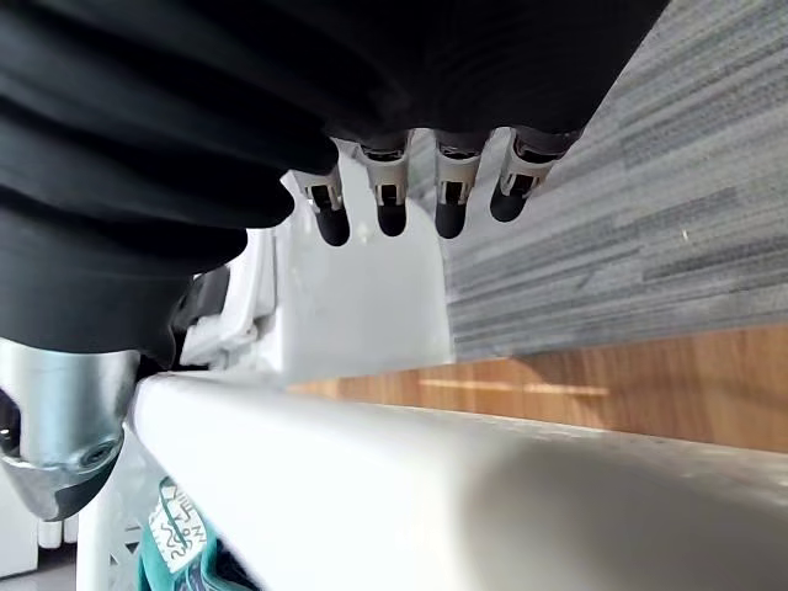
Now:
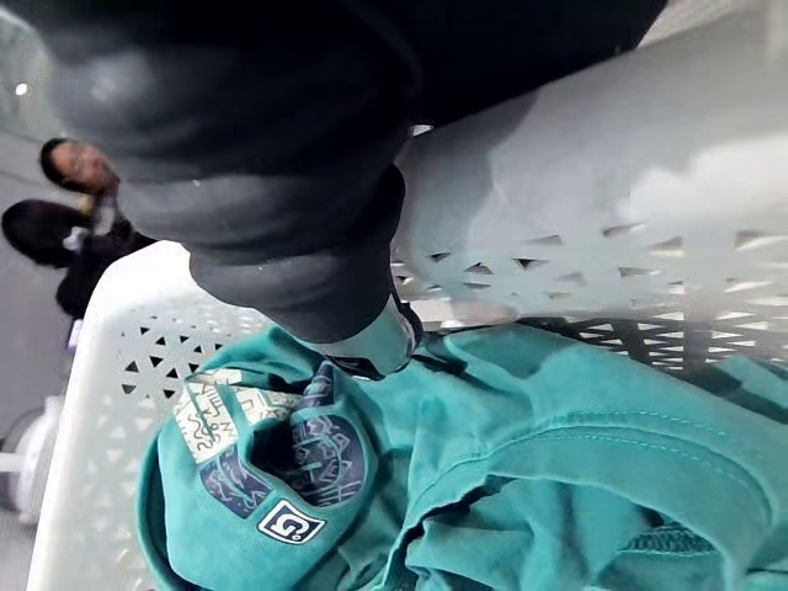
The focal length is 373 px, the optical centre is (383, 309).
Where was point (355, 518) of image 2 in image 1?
out of view
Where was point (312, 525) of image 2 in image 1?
out of view
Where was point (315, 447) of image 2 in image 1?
out of view
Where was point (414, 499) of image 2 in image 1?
out of view
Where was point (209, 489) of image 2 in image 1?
out of view
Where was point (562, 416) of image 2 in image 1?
out of view
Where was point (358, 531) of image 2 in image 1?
out of view
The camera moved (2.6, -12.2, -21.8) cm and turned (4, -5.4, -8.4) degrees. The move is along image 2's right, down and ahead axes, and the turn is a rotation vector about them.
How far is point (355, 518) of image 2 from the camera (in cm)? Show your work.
Match in image 1: out of view, so can't triangulate
Depth by eye: about 16.3 cm
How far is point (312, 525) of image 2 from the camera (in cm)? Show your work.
Match in image 1: out of view, so can't triangulate
Depth by eye: about 15.0 cm
